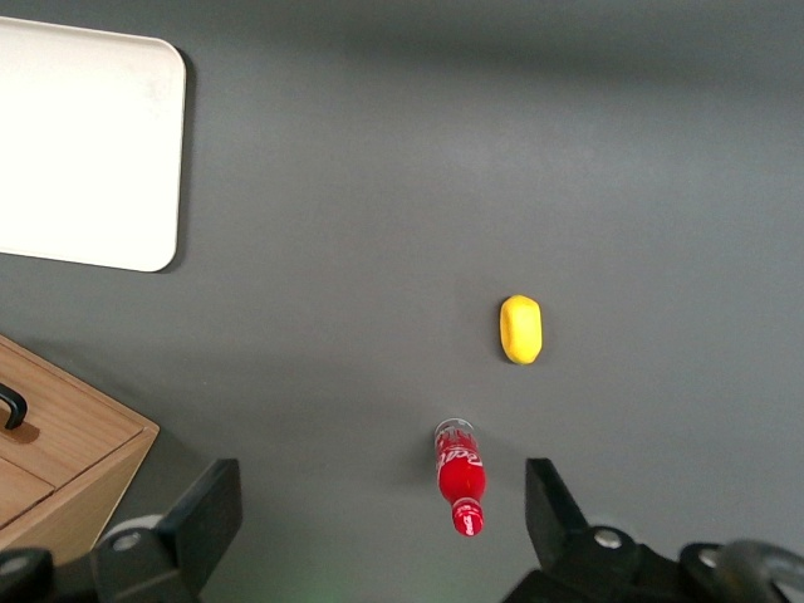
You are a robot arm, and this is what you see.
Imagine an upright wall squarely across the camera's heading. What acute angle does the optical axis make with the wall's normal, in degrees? 81°
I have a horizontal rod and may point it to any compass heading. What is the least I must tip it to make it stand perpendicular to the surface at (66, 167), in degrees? 90°
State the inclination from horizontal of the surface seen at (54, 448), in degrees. 88°
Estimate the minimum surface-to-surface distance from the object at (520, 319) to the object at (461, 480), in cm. 9.7 centimeters
